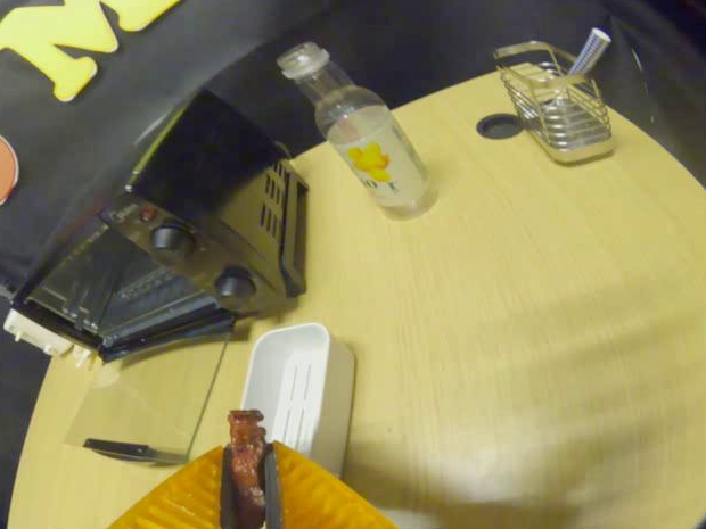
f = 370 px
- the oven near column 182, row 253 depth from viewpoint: 23.2 cm
